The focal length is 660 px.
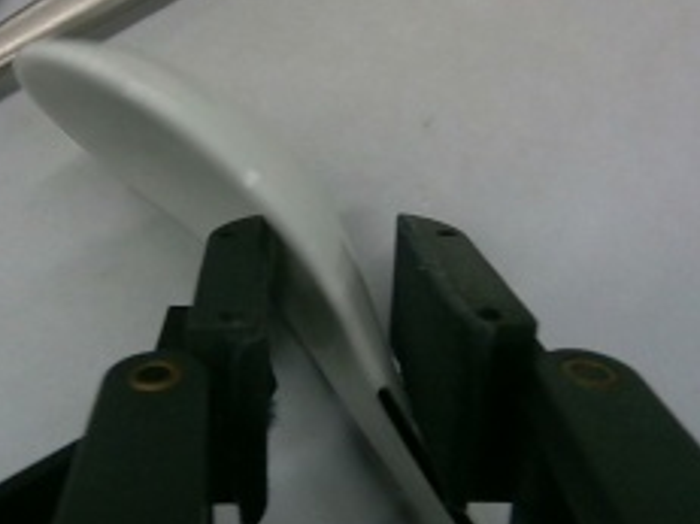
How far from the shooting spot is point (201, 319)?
0.07 meters

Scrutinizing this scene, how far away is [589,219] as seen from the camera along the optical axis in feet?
0.39

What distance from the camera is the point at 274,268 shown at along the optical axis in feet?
0.30

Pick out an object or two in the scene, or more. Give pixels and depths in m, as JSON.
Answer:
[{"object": "white spoon", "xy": [243, 186], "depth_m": 0.086}, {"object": "white table cover", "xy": [668, 89], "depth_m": 0.121}]

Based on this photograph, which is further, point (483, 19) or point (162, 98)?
point (483, 19)

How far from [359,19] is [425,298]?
58mm

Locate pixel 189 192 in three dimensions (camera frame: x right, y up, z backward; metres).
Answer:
(-0.023, 0.010, -0.091)

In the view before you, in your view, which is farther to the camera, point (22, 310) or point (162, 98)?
point (22, 310)

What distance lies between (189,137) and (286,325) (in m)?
0.03

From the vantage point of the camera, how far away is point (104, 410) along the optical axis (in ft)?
0.20

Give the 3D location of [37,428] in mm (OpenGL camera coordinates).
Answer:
(-53, -28, -108)

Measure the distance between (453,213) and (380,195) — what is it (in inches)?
0.51

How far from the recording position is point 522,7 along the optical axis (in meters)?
0.12

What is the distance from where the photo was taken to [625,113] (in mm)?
120

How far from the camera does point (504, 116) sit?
118mm

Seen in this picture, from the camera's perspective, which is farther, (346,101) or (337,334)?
(346,101)

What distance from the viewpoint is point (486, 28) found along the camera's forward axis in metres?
0.12

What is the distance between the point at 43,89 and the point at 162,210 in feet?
0.10
